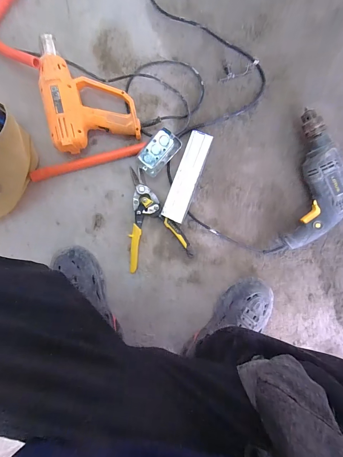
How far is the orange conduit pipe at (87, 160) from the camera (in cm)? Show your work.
Opposite edges: (29, 177), (145, 146)
True span ≈ 27.1 cm
Span in pixels = √((145 - 29)² + (177 - 146)²) = 120 px
Focal length ≈ 250 px
Distance = focal length × true span / span in pixels = 250 × 27.1 / 120 = 56.5 cm
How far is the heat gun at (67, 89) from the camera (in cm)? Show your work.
Opposite edges: (53, 39), (53, 144)
True span ≈ 22.6 cm
Span in pixels = 144 - 39 = 105 px
Distance = focal length × true span / span in pixels = 250 × 22.6 / 105 = 53.8 cm
